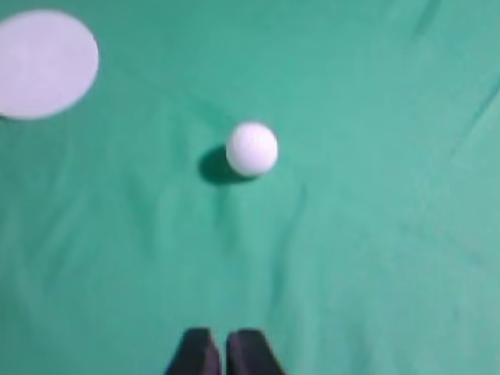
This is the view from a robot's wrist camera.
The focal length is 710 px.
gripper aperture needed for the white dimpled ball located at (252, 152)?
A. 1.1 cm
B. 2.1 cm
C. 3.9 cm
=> C.
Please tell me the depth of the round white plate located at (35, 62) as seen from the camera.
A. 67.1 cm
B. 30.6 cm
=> A.
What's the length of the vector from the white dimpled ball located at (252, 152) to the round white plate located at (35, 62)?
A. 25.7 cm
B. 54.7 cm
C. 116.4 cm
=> A.
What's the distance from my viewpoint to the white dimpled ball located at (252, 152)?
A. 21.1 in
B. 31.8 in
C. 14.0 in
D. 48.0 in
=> A.
